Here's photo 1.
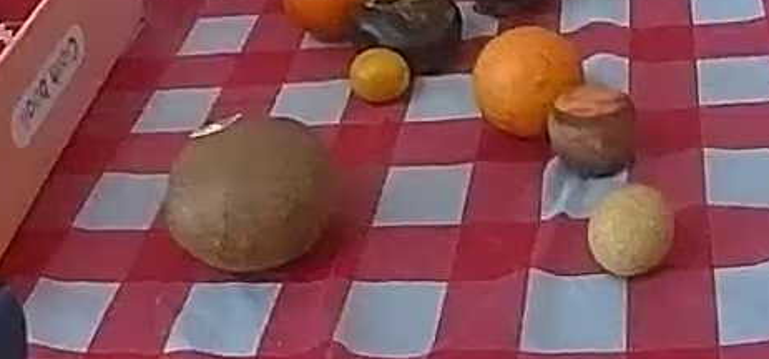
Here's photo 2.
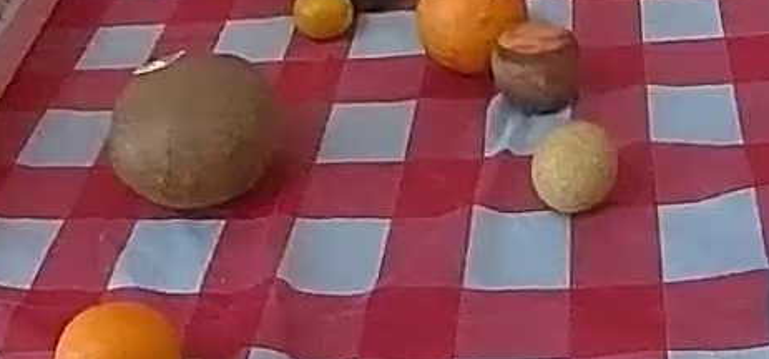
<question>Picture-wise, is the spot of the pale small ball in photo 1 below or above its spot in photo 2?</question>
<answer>below</answer>
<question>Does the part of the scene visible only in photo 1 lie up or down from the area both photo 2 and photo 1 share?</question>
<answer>up</answer>
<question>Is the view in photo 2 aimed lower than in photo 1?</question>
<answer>yes</answer>
